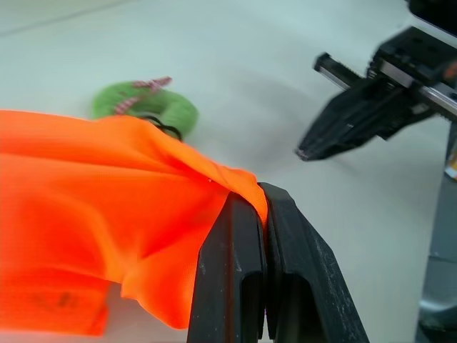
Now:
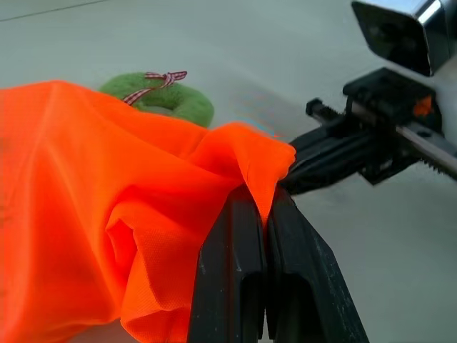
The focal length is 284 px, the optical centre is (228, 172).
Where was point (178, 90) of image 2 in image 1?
[163, 96]
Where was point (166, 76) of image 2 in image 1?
[151, 83]
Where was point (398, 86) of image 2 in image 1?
moved
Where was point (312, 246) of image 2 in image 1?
on the gripper
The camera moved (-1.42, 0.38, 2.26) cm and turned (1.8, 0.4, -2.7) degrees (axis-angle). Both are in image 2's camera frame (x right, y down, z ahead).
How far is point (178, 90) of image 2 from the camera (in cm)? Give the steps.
Match in image 1: (163, 96)
Lens distortion: small
With the camera's turn undone = (163, 96) rotated by (-1.8, -0.4, 2.7) degrees = (165, 102)
Shift in x = 165 - 178 = -13 px
Pixels from centre = 165 - 228 = -63 px
Depth = (focal length * move right - pixels from centre * move ahead) / shift = (284 * (-1.42) - (-63) * 2.26) / (-13) = (-403.28 - (-142.38)) / (-13) = -260.9 / (-13) = 20.1 cm
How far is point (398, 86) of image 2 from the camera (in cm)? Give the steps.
Match in image 1: it moved, so can't triangulate
Depth ≈ 14.7 cm
